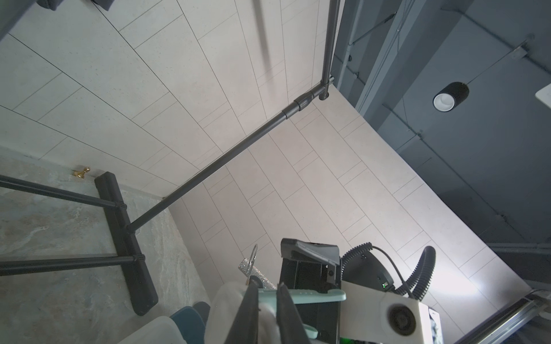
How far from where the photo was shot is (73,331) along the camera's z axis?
0.313 metres

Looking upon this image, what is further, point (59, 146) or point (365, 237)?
point (365, 237)

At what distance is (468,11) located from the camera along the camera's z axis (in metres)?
1.492

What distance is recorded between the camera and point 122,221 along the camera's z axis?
1.635 feet

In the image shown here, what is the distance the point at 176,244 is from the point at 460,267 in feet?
3.373

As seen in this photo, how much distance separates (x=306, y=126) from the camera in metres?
0.894

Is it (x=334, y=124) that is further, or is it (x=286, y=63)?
(x=334, y=124)

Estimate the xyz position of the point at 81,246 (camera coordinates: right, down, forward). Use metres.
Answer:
(-0.393, 0.130, 0.406)

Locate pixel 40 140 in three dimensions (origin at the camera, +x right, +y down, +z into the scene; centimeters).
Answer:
(-50.3, -8.5, 42.4)

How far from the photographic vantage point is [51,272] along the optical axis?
0.333 m

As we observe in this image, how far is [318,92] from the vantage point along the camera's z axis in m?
0.521

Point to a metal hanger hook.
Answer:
(252, 261)

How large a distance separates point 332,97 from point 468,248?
76.4cm

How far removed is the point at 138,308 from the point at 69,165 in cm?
38.7

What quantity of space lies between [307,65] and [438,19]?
1.828 m

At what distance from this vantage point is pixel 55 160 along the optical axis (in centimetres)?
47.2

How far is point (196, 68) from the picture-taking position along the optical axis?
509 mm

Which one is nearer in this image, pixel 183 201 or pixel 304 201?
pixel 304 201
